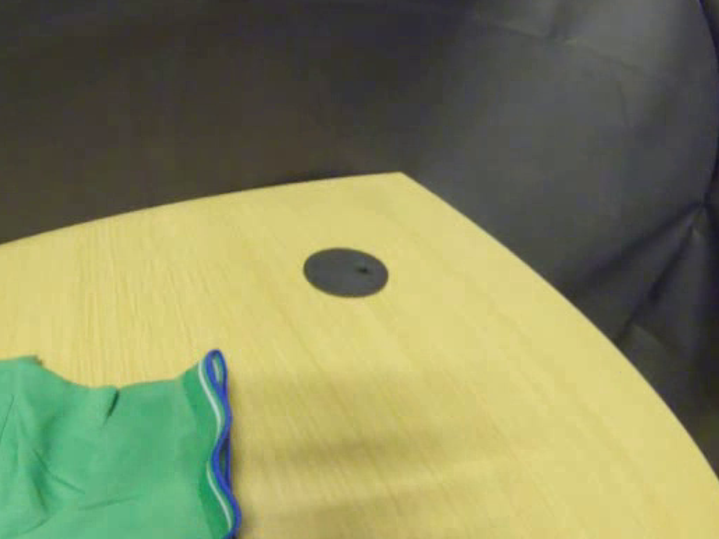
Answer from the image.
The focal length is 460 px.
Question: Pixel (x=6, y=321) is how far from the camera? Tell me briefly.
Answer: Pixel (x=6, y=321) sits about 8 inches away.

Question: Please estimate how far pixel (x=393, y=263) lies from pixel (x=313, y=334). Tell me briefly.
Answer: I get 4 inches.

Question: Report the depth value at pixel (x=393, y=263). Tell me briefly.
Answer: Close to 12 inches.

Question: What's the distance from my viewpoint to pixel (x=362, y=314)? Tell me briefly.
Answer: Pixel (x=362, y=314) sits about 10 inches away.

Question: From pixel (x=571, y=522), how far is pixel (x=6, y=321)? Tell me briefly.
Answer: It's about 13 inches.

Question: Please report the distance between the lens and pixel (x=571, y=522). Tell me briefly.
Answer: 6 inches.

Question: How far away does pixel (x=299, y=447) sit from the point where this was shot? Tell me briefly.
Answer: The camera is 7 inches from pixel (x=299, y=447).

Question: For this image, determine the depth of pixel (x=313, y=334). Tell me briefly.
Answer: I'd say 9 inches.

